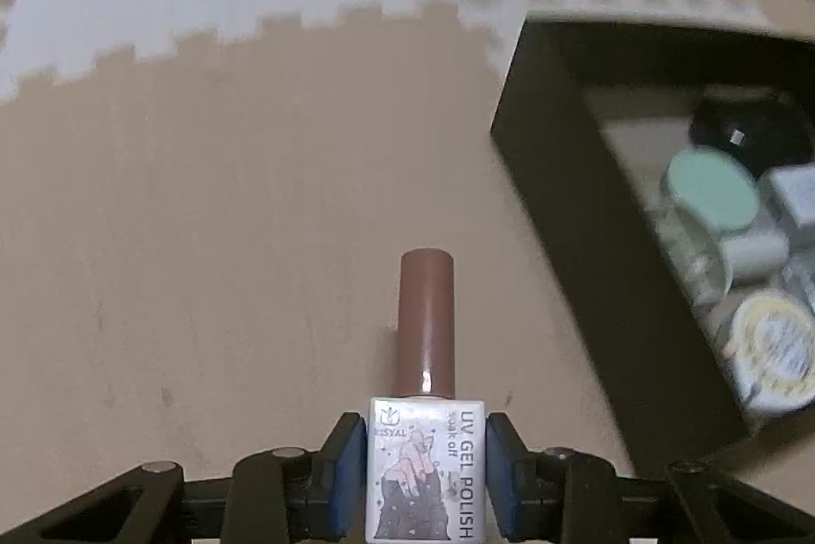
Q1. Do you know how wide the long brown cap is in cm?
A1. 1.5 centimeters

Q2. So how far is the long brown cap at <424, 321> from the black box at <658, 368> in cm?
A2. 7.9 centimeters

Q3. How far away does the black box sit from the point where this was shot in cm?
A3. 17.7 centimeters

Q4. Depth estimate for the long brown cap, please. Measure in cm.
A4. 15.7 centimeters

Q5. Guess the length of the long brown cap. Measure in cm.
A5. 4.1 centimeters

